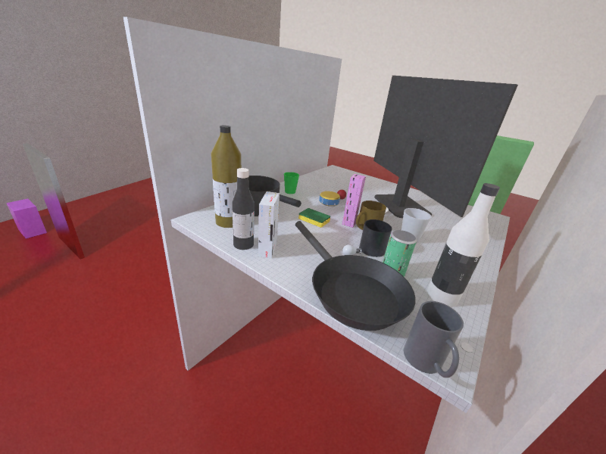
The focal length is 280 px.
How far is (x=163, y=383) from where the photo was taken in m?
1.285

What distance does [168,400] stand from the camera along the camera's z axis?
1.222 metres

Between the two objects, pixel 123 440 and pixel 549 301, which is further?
pixel 123 440

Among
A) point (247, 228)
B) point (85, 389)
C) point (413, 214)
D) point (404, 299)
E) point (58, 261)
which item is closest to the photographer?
point (404, 299)

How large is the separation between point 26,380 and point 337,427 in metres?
1.390

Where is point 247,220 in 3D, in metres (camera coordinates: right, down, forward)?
(-0.154, -0.018, 0.770)

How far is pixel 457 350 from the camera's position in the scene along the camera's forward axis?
45.6 cm

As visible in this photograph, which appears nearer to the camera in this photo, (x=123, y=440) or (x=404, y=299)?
(x=404, y=299)

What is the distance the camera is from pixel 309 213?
1012 mm

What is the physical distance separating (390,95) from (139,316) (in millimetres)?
1760

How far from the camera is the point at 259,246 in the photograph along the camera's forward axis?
0.773m

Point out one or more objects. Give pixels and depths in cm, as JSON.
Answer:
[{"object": "box", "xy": [353, 200], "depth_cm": 95.0}, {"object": "mug", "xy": [432, 340], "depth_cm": 48.3}, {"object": "pan", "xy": [360, 289], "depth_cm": 70.3}, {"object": "cup", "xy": [414, 223], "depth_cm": 89.0}]

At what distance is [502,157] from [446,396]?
2195 millimetres

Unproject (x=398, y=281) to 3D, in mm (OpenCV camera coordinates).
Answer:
(239, 138, 703)

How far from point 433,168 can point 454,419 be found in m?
0.831

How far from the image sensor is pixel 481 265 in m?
0.860

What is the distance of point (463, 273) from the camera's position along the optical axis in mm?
633

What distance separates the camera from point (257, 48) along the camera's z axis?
1.002 m
